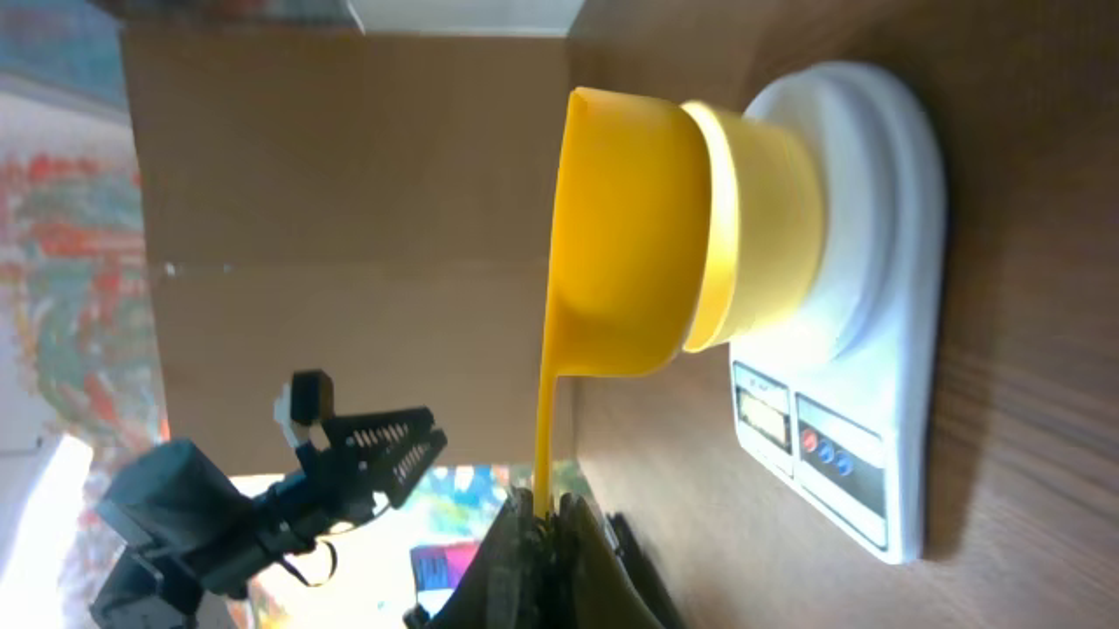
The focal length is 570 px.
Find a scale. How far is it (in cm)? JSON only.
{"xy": [829, 369], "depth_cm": 26.6}
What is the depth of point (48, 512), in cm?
171.1
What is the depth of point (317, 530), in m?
0.44
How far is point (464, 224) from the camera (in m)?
1.05
